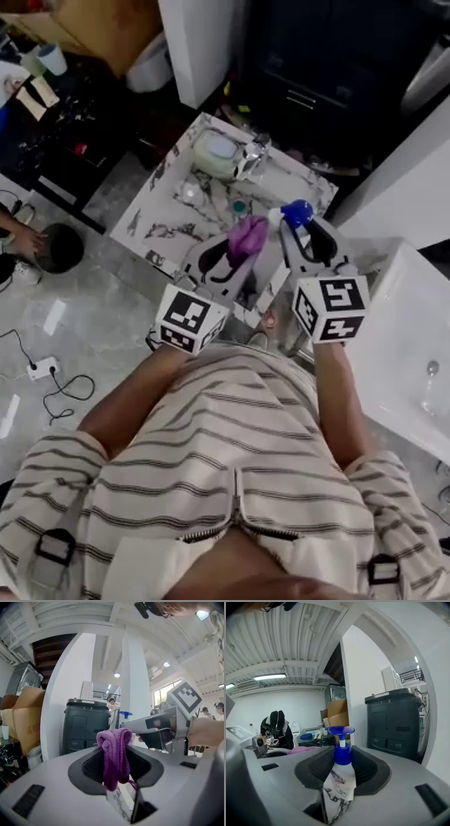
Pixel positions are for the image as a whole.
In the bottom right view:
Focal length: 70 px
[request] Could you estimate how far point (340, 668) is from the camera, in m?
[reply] 1.854 meters.
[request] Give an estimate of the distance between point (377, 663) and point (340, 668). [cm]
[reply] 108.5 centimeters.
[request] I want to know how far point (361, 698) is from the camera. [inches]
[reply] 36.8 inches.
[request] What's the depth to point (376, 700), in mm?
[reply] 586 millimeters.
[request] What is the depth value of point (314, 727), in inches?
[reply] 68.0 inches.
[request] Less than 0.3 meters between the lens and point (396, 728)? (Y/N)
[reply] N.
